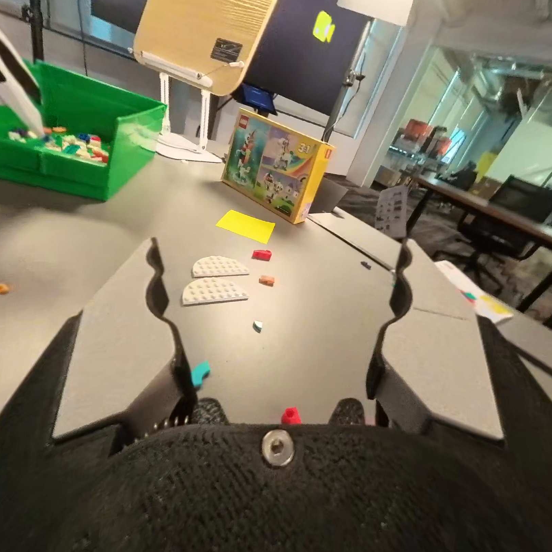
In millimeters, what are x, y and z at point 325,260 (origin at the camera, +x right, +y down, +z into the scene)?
(75, -25, 403)

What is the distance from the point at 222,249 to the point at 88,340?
26.4 centimetres

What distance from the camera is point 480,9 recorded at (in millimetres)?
3553

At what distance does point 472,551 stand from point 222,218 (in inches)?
15.96

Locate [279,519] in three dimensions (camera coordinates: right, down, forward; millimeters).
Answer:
(1, 37, 45)

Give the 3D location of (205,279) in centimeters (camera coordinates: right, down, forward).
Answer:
(-6.9, 0.1, 27.3)

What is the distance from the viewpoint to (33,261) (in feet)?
0.753

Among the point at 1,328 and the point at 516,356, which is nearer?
the point at 516,356

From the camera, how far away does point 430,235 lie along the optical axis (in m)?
3.630

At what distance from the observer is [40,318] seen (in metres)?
0.191

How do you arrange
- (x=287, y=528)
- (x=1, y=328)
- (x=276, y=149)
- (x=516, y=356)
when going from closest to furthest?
(x=287, y=528) → (x=516, y=356) → (x=1, y=328) → (x=276, y=149)

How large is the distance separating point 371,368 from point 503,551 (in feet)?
0.134

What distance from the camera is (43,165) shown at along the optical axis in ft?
0.965

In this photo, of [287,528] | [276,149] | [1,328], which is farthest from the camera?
[276,149]

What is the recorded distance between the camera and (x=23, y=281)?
0.691 feet

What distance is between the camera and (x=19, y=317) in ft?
0.614

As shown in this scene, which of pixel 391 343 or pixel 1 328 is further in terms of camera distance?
pixel 1 328

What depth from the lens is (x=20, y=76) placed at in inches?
12.18

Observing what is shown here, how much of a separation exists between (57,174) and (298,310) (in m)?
0.307

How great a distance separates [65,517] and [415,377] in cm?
7.0

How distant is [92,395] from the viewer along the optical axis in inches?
2.59

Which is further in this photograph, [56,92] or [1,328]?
[56,92]

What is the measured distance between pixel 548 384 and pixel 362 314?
22.4cm
